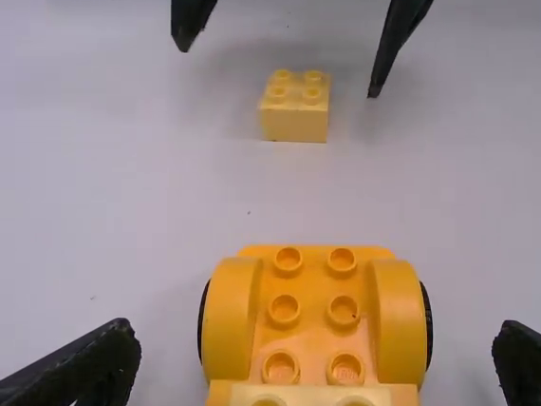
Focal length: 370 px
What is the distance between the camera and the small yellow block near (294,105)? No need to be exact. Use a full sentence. Along the camera's viewing axis, the small yellow block near (294,105) is 0.17 m out.
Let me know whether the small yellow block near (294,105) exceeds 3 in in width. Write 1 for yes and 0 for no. 0
